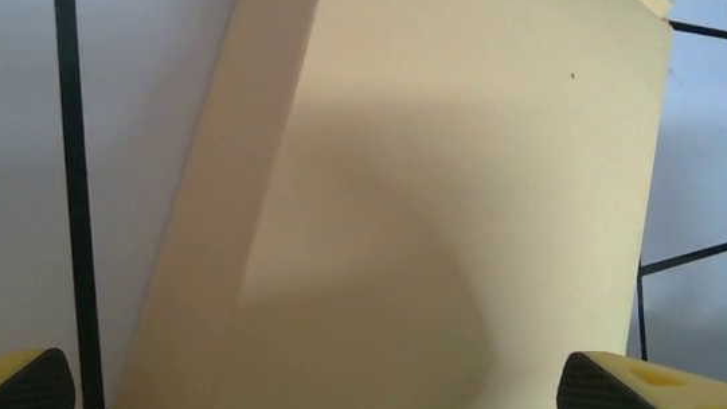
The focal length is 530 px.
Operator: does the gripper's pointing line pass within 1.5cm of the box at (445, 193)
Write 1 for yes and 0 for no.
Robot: 0
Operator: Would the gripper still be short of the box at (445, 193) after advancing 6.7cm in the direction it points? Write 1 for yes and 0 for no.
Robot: 0
